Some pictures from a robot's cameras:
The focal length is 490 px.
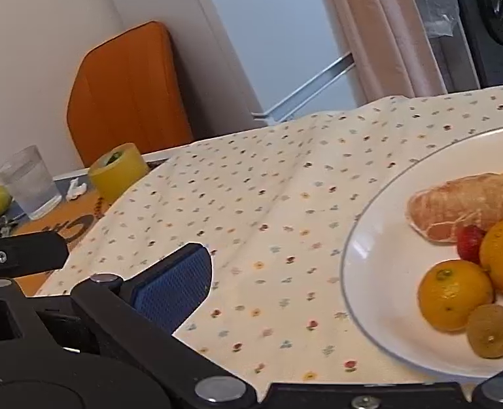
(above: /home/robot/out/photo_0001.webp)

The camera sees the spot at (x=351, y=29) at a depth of forty-seven inches.
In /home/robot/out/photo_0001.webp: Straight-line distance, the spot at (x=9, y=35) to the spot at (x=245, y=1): twenty-nine inches.
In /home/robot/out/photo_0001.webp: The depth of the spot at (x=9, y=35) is forty-nine inches.
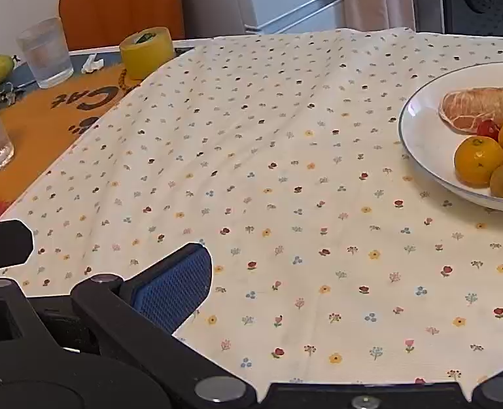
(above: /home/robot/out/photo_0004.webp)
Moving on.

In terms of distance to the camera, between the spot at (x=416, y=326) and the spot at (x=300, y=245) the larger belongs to the spot at (x=300, y=245).
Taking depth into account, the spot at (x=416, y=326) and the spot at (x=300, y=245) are four inches apart.
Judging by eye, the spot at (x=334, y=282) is thirteen inches from the camera.
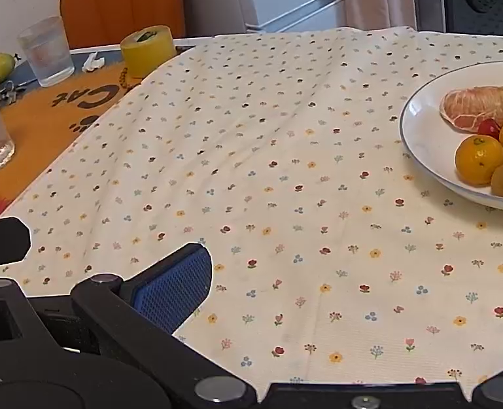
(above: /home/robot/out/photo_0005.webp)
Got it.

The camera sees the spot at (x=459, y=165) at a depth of fourteen inches.
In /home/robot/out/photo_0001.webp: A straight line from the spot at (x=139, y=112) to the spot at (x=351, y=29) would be twenty-four inches long.
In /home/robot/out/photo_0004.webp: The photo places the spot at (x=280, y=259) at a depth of fourteen inches.
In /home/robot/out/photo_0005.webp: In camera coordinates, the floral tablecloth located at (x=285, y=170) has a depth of seventeen inches.
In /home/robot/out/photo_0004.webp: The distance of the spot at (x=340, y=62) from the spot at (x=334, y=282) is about twelve inches.
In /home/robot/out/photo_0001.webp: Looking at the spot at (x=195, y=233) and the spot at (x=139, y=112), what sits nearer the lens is the spot at (x=195, y=233).
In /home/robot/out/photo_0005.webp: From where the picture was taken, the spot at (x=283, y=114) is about twenty inches away.
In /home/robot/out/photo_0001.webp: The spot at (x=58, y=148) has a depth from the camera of fifty-five inches.
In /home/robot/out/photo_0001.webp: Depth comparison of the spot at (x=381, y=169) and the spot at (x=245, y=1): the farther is the spot at (x=245, y=1).
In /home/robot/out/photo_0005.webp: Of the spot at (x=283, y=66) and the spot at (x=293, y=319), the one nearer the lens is the spot at (x=293, y=319).
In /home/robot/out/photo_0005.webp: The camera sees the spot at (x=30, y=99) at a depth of thirty inches.
